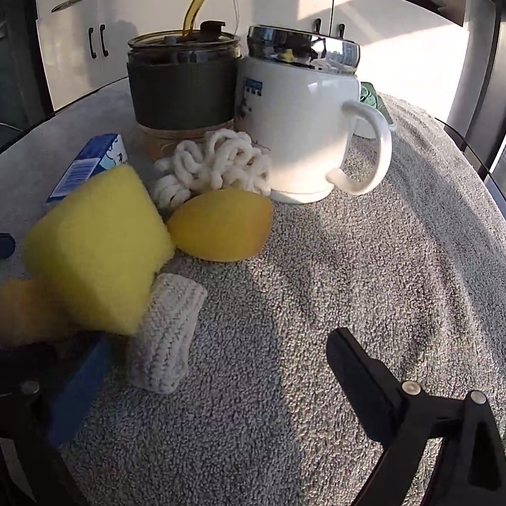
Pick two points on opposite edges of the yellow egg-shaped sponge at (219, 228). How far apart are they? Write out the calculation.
Real span ≈ 3.7 cm
Edge pixels: (219, 190), (219, 261)
Span in the image = 261 - 190 = 71 px
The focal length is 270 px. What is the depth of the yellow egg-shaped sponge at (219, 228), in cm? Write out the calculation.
Distance from the camera = focal length × real span / span in the image = 270 × 3.7 / 71 = 14.1 cm
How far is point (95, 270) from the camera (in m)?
0.086
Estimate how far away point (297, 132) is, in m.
0.148
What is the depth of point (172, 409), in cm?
10.4
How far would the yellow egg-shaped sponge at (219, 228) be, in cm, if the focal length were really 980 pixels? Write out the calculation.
Distance from the camera = focal length × real span / span in the image = 980 × 3.7 / 71 = 51.1 cm
